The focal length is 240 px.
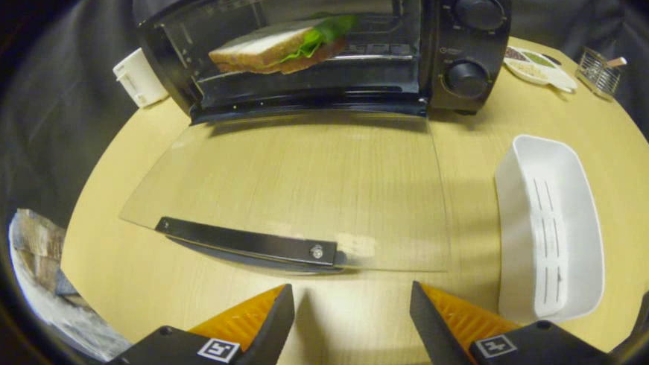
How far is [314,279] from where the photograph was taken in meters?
0.163

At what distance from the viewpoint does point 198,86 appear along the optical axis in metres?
0.251

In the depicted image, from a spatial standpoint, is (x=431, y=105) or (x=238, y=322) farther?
(x=431, y=105)

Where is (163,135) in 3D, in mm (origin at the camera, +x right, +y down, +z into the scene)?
(-270, -91, 334)

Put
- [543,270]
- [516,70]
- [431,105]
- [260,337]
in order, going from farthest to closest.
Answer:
[516,70]
[431,105]
[543,270]
[260,337]

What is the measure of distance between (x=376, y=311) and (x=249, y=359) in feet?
0.341

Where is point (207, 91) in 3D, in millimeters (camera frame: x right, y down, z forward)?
(-149, -130, 261)

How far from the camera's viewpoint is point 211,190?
9.24 inches

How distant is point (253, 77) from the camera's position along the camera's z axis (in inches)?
10.23

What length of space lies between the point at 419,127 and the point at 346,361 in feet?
0.782

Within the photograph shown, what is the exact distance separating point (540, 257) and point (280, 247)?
0.194 meters

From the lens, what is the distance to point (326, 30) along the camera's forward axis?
6.76 inches

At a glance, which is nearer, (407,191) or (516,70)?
(407,191)

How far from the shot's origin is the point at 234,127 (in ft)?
0.937

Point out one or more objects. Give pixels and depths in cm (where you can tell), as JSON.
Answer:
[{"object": "counter", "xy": [351, 354], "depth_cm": 12.5}, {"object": "toaster oven", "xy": [328, 34], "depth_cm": 17.2}, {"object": "knobs", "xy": [479, 12]}]

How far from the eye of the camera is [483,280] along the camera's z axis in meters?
0.132

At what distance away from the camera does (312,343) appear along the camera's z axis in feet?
0.446

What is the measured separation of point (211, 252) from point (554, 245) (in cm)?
28.1
